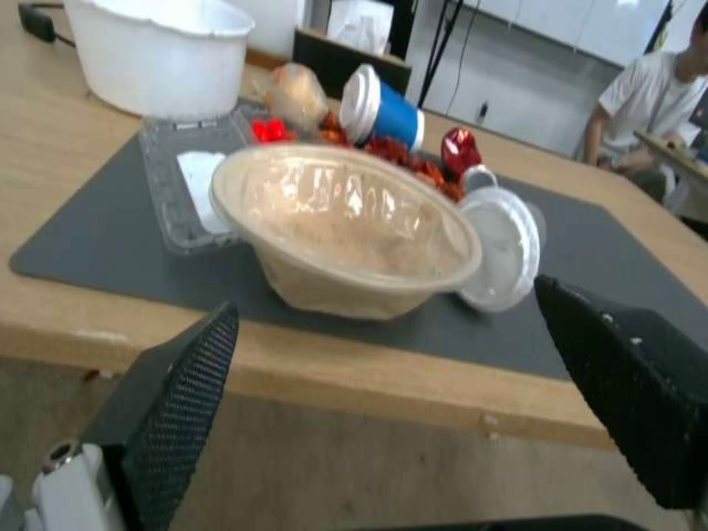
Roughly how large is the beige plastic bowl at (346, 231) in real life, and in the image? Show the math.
True size ≈ 18.4 cm
Edges: (220, 215), (480, 250)
Apparent size = √((480 - 220)² + (250 - 215)²) = 262 px
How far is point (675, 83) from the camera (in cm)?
158.1
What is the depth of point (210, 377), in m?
0.097
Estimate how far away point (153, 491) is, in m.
0.073
